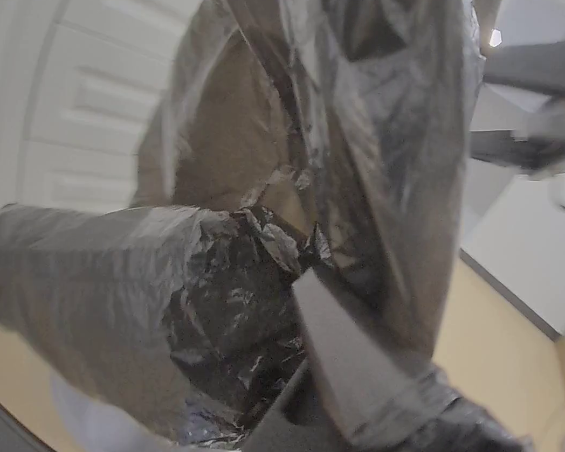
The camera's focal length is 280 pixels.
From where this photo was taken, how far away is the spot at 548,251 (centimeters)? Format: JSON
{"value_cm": 136.7}
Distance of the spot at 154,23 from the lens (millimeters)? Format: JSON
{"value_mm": 351}
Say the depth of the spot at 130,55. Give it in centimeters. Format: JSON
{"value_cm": 37.0}
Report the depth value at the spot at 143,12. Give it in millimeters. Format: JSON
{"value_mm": 329}
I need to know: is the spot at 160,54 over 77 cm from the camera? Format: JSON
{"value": false}
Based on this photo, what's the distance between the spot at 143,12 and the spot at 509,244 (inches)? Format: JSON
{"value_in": 86.6}
